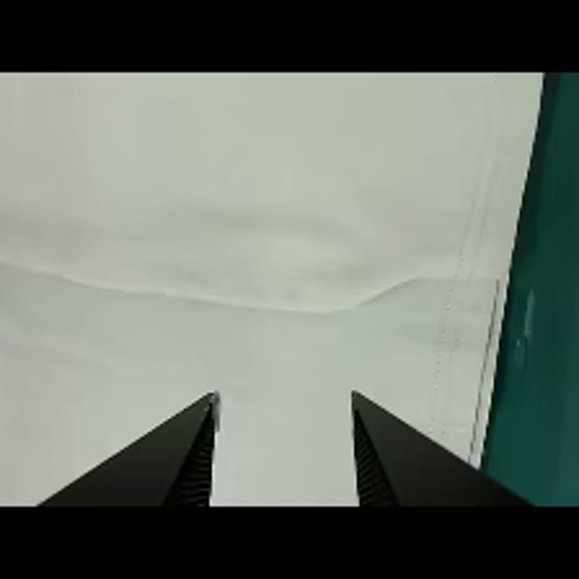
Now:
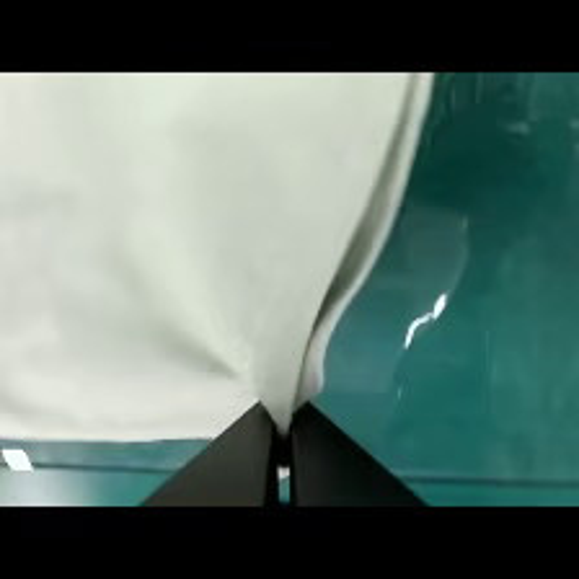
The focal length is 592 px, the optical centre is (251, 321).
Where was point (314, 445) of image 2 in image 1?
on the gripper
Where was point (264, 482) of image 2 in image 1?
on the gripper
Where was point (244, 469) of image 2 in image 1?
on the gripper
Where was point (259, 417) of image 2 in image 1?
on the gripper
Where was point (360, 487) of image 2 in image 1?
on the gripper
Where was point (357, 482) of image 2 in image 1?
on the gripper
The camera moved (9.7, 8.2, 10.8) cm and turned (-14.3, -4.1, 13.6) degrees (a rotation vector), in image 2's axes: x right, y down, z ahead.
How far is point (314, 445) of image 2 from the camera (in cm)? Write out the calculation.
In image 1: it moves with the camera, so can't triangulate
Depth by eye: about 12.8 cm
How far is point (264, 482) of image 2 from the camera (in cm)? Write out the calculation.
In image 1: it moves with the camera, so can't triangulate
Depth by eye: about 12.7 cm
